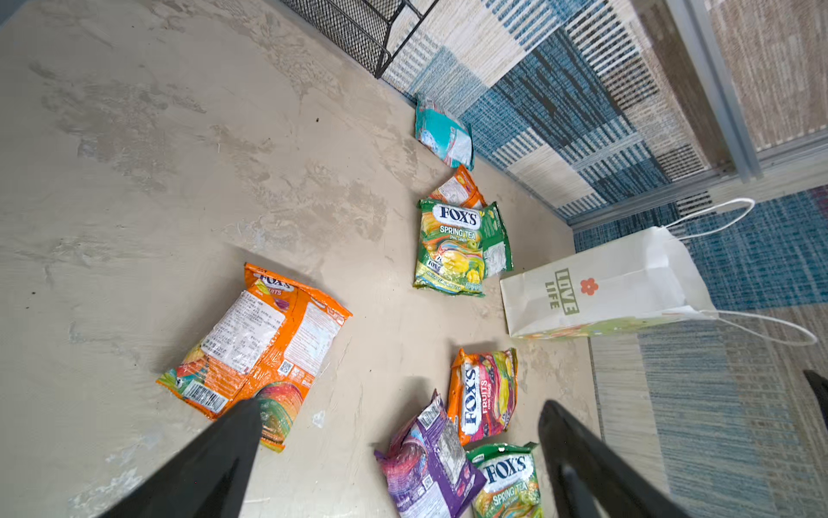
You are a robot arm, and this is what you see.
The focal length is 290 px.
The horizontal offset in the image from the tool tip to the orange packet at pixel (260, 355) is thirteen centimetres to the left.
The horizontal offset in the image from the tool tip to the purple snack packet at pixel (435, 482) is four centimetres to the right.
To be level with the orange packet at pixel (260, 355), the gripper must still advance fourteen centimetres.
